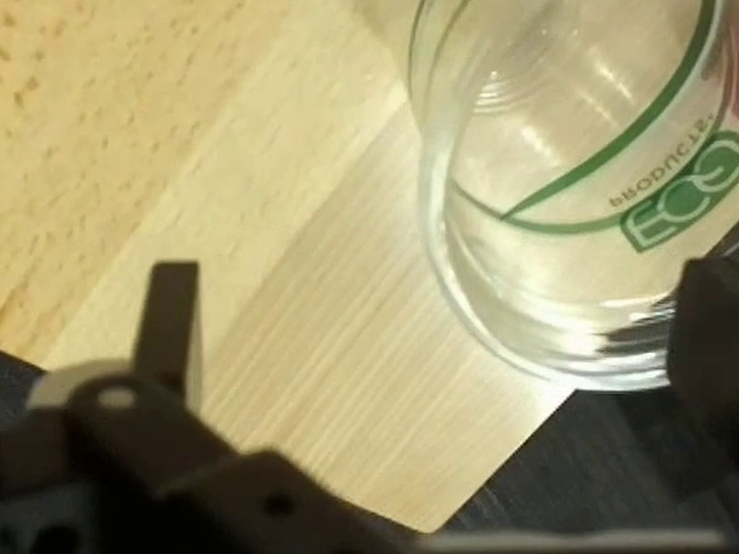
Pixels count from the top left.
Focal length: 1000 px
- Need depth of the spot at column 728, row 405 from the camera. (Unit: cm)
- 15.2 cm.
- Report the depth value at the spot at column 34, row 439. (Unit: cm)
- 11.4 cm.
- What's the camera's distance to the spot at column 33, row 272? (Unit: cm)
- 29.4 cm.
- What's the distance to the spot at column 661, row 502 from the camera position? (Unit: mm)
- 1658 mm.
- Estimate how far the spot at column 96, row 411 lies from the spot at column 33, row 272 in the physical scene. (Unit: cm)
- 19.6 cm.
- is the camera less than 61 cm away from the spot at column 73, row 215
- Yes.
